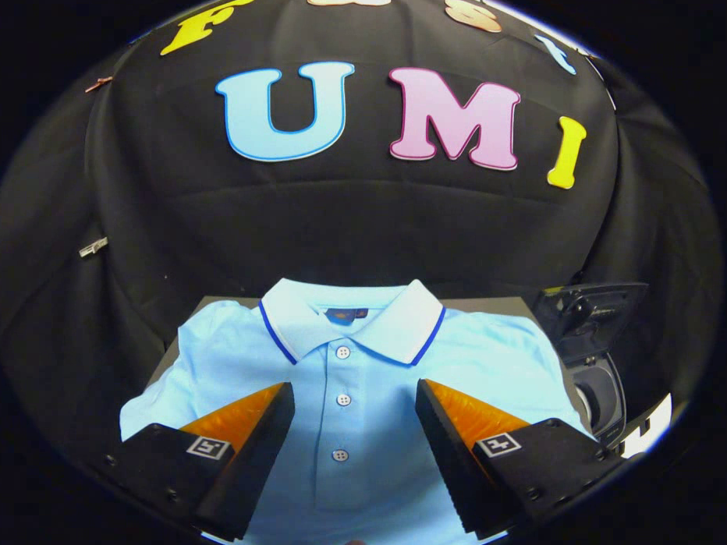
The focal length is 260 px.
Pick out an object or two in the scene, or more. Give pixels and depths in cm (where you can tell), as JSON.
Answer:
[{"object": "polo shirt", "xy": [343, 366], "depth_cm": 16.5}, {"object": "washing machine", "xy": [593, 342]}]

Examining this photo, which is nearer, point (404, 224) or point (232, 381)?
point (232, 381)

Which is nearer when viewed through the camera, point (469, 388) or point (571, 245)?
point (469, 388)

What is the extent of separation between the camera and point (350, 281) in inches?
30.10

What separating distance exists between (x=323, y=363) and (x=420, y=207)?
22.61 inches

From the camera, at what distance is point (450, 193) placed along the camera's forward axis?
62.4cm

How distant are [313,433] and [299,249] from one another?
61.8 centimetres

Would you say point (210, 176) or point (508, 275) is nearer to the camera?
point (210, 176)

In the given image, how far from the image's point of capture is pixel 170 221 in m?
0.60

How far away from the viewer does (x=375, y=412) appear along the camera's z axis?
5.43 inches

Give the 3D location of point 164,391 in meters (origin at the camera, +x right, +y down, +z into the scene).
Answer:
(-0.148, 0.100, 0.125)

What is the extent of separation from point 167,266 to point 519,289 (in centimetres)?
126.9

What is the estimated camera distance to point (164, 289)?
2.415 feet

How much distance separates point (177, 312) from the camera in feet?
2.63

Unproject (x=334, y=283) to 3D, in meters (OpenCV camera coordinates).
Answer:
(-0.088, 0.037, 0.765)

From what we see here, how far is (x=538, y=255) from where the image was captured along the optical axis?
75.3cm

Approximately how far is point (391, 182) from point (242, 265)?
1.650ft

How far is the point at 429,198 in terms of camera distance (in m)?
0.63
